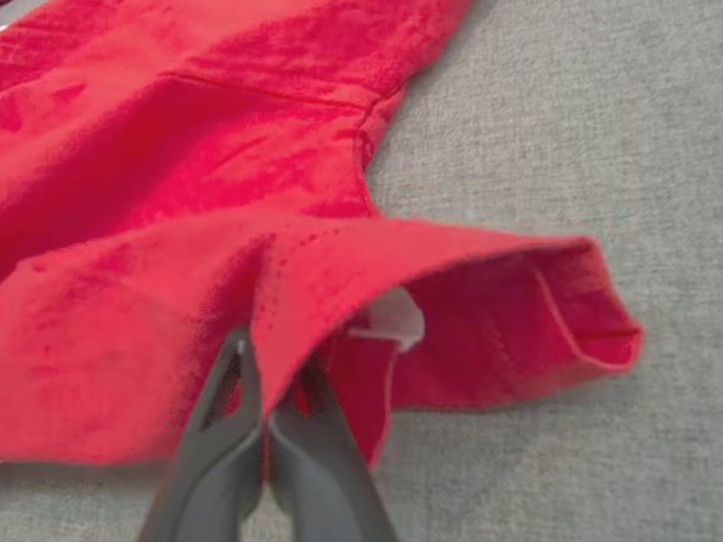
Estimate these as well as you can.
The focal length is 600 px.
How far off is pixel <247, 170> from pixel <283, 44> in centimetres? 3.5
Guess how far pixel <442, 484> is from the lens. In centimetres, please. 11.8
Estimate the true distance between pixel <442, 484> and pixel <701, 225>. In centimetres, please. 7.1
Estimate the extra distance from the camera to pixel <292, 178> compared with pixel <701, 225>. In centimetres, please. 2.4
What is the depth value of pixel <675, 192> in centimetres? 13.5
